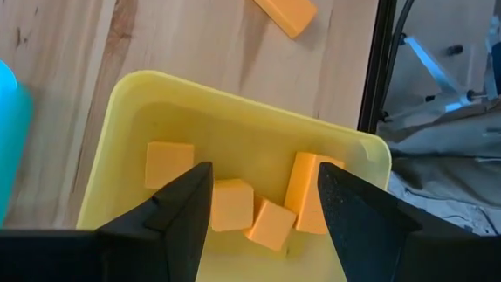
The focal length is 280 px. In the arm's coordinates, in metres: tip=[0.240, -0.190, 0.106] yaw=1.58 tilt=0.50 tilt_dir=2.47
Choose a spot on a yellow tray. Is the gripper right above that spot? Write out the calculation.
Yellow tray: pixel (247, 136)
Spot straight below the gripper: (207, 155)
Error right in the image ≈ 0.033 m
Error up in the image ≈ 0.015 m
Image right, in the arm's axes = (cos(yaw), sin(yaw)) = (cos(1.58), sin(1.58)) = (-0.009, 1.000)
Image up, in the arm's axes = (-sin(yaw), cos(yaw)) = (-1.000, -0.009)
Move = error right × image right + error up × image up = 0.033 × (-0.009, 1.000) + 0.015 × (-1.000, -0.009) = (-0.015, 0.033) m
Target = tip + move = (0.240, -0.190) + (-0.015, 0.033) = (0.225, -0.157) m
Distance to move = √((-0.015)² + 0.033²) = 0.036 m
Lined up (within 0.02 m)? 0.036 ≥ 0.02, so no
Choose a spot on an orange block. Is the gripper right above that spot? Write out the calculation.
Orange block: pixel (234, 191)
Spot straight below the gripper: (207, 155)
Error right in the image ≈ 0.014 m
Error up in the image ≈ -0.024 m
Image right, in the arm's axes = (cos(yaw), sin(yaw)) = (cos(1.58), sin(1.58)) = (-0.009, 1.000)
Image up, in the arm's axes = (-sin(yaw), cos(yaw)) = (-1.000, -0.009)
Move = error right × image right + error up × image up = 0.014 × (-0.009, 1.000) + (-0.024) × (-1.000, -0.009) = (0.024, 0.014) m
Target = tip + move = (0.240, -0.190) + (0.024, 0.014) = (0.264, -0.176) m
Distance to move = √(0.024² + 0.014²) = 0.028 m
Lined up (within 0.02 m)? 0.028 ≥ 0.02, so no
